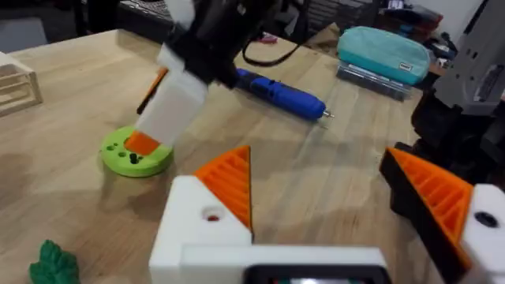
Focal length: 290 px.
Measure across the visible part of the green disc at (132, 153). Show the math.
Physical size ~ 8.5 cm
Opposite edges: (105, 138), (161, 170)
Size in pixels = sqrt((161 - 105)**2 + (170 - 138)**2) = 64 px
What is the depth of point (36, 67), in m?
0.51
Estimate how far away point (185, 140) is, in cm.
43.8
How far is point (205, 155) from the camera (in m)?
0.42
